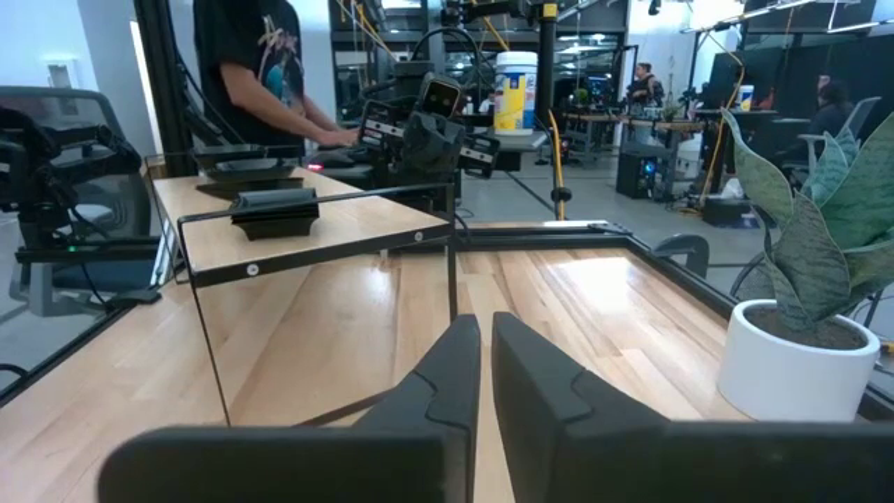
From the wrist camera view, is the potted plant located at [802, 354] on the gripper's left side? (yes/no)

No

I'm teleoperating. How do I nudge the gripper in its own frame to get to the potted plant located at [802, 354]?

0.254 m to the right, then 0.129 m down, then 0.189 m forward

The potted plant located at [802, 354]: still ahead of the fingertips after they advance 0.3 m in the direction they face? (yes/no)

No

